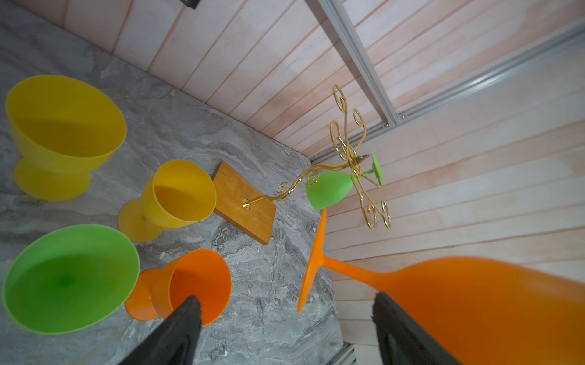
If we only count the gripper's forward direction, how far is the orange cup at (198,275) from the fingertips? 16.3 centimetres
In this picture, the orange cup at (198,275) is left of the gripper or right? left
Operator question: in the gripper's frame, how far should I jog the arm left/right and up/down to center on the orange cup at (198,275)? 13.1 centimetres left, 16.3 centimetres down
